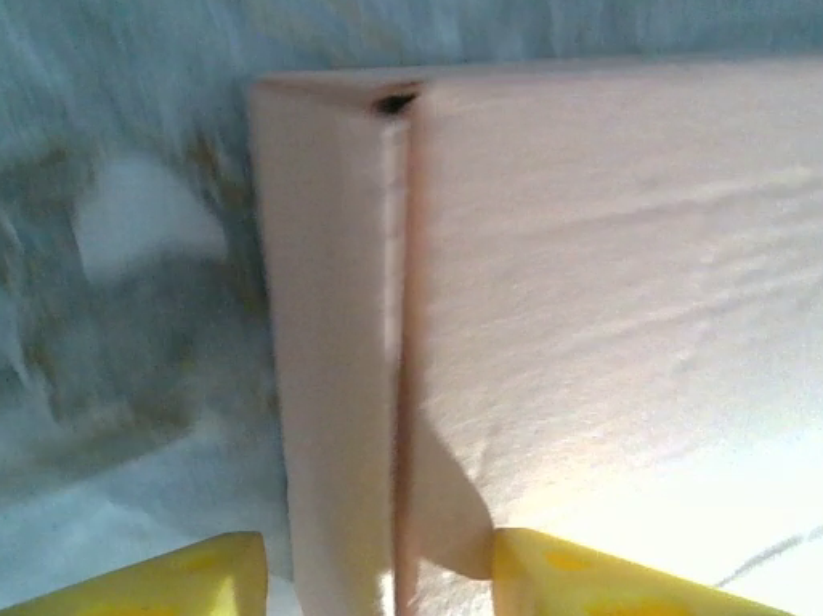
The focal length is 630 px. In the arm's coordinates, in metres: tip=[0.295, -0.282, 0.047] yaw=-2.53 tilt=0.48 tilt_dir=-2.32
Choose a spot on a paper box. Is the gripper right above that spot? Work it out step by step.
Paper box: at (571, 291)
Where the gripper would land: (376, 565)
Error right in the image ≈ 0.024 m
Error up in the image ≈ 0.041 m
Image right, in the arm's axes = (cos(yaw), sin(yaw)) = (cos(-2.53), sin(-2.53)) = (-0.819, -0.574)
Image up, in the arm's axes = (-sin(yaw), cos(yaw)) = (0.574, -0.819)
Move = error right × image right + error up × image up = 0.024 × (-0.819, -0.574) + 0.041 × (0.574, -0.819) = (0.004, -0.047) m
New position = tip + move = (0.295, -0.282) + (0.004, -0.047) = (0.299, -0.329) m
Length of the move = √(0.004² + (-0.047)²) = 0.047 m
Lined up (within 0.02 m)? 0.047 ≥ 0.02, so no
